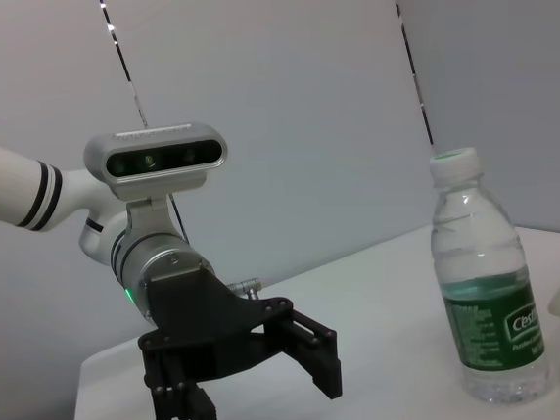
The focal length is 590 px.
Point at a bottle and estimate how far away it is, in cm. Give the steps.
Pixel: (483, 274)
Edges: (452, 152), (514, 402)
Size in the image = sqrt((514 - 452)^2 + (402 - 152)^2) = 258 px
Actual size ≈ 18.0 cm
Distance = focal length * actual size / size in the image = 590 * 18.0 / 258 = 41.2 cm
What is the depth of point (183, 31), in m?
0.82
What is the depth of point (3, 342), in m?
0.83
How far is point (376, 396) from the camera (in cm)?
48.8
